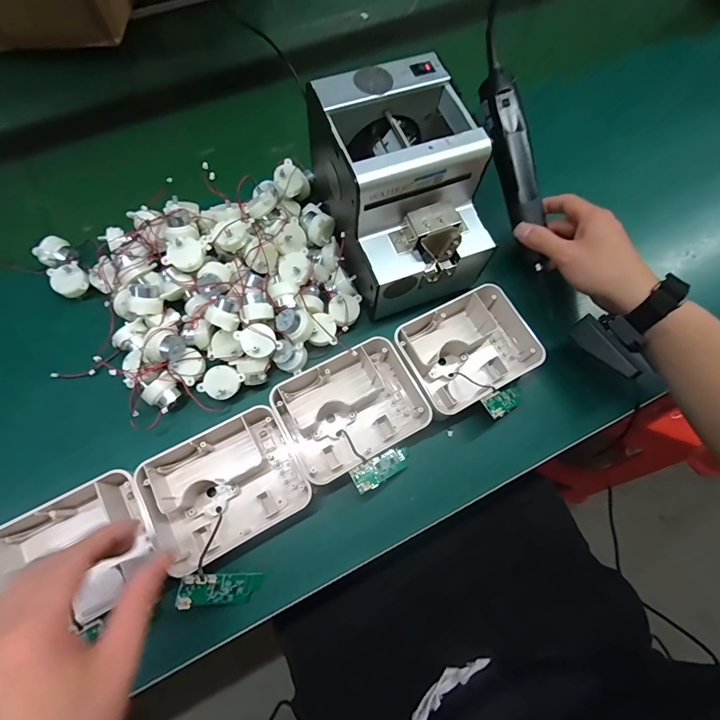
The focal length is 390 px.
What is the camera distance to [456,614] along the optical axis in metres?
0.439

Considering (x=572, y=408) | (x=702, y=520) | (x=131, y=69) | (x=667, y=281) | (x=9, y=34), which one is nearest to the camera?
(x=667, y=281)

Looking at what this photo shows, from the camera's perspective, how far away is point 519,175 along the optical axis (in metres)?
0.419

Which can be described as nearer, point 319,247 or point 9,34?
point 319,247

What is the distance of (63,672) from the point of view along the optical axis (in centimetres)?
19.2

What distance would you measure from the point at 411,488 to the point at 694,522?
3.282 feet

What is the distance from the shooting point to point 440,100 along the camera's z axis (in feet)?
1.212

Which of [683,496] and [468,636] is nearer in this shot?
[468,636]

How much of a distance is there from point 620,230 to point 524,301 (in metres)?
0.109

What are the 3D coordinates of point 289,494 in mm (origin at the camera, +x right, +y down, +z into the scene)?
(-65, 124, 365)

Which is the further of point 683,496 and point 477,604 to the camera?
point 683,496

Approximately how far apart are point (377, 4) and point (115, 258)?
66.0 centimetres

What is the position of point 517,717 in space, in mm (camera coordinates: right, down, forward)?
(153, 348, 384)

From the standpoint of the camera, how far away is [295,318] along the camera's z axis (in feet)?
1.240

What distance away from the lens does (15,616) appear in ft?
0.643

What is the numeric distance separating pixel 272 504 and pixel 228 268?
0.235m

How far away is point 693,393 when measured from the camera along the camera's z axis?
0.360 metres

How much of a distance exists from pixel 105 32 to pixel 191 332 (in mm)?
492

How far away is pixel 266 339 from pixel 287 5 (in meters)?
0.675

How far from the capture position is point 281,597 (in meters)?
0.355

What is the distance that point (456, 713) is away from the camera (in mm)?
397

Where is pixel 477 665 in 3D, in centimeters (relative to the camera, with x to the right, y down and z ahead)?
(11.4, 29.9, 38.5)

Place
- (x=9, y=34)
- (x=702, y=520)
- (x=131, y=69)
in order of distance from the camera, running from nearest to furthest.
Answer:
(x=9, y=34)
(x=131, y=69)
(x=702, y=520)
